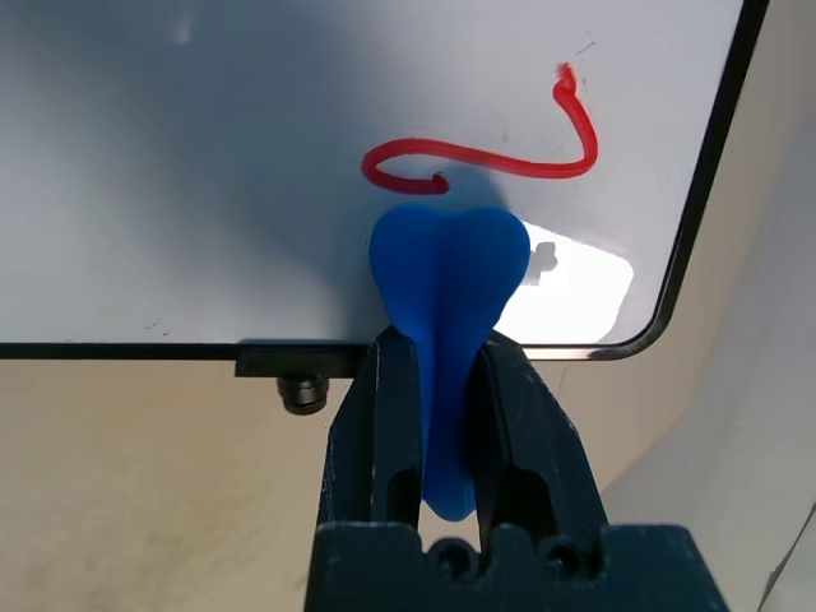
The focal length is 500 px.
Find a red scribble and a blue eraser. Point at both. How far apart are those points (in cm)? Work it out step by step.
Red scribble: pixel (485, 160), depth ~ 12.7 cm
Blue eraser: pixel (449, 274), depth ~ 10.9 cm
Offset across the image ~ 3.2 cm
Depth offset = 12.7 - 10.9 = 1.8 cm
Distance = sqrt(offset across the image**2 + depth offset**2) = sqrt(3.2**2 + 1.8**2) = 3.7 cm
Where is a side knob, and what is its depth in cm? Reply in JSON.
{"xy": [302, 393], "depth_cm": 15.0}
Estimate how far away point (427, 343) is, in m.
0.110
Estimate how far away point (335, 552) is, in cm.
6.0
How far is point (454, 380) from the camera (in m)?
0.110
